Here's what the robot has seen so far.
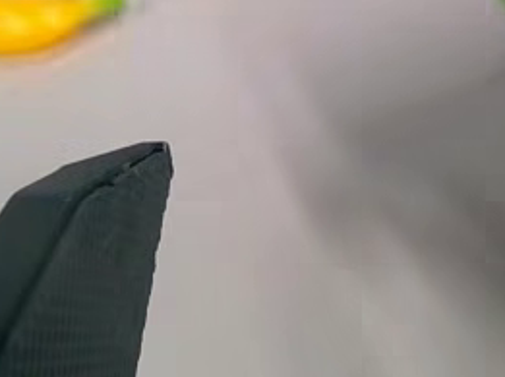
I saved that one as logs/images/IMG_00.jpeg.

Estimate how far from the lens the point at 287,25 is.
33.5 cm

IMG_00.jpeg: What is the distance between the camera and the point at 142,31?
36.1 cm

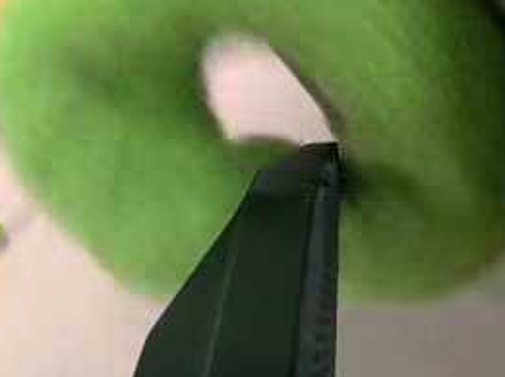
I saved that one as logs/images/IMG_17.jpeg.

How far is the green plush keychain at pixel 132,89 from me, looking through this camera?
9.8 cm

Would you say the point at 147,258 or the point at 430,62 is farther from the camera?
the point at 147,258

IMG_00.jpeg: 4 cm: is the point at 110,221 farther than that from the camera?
yes

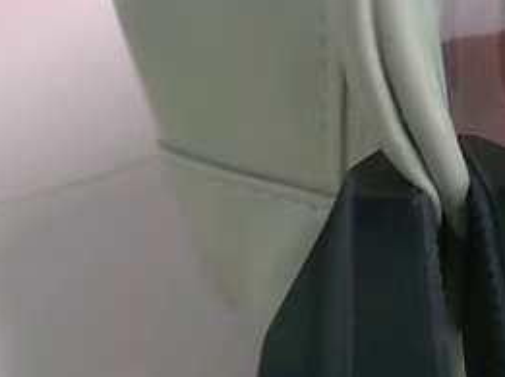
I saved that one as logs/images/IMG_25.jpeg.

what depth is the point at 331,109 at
10.6 cm

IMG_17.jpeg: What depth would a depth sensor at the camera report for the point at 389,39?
7.8 cm

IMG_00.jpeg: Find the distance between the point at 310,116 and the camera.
28.4 cm

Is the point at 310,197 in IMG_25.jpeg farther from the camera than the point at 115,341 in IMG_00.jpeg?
yes

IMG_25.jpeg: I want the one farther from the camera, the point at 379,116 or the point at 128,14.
the point at 128,14

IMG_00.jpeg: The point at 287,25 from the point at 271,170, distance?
9.5 cm

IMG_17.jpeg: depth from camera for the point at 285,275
7.2 cm

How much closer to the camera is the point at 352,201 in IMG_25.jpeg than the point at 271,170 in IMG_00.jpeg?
19.3 cm

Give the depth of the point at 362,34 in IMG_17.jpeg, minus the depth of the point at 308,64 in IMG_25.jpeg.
-2.8 cm

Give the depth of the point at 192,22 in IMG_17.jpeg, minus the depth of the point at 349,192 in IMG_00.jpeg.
-16.2 cm

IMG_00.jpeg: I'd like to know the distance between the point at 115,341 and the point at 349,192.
17.2 cm

